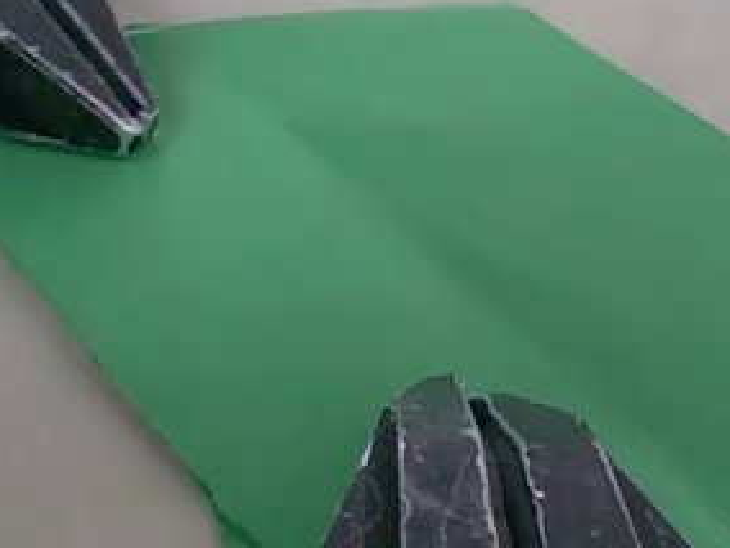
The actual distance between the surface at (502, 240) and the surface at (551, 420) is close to 4 centimeters.
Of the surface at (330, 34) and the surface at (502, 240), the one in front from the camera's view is the surface at (502, 240).
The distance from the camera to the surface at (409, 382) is 11 centimeters.
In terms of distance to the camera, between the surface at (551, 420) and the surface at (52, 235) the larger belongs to the surface at (52, 235).
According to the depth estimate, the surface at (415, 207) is 13 centimeters from the camera.
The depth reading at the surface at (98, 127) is 13 centimeters.
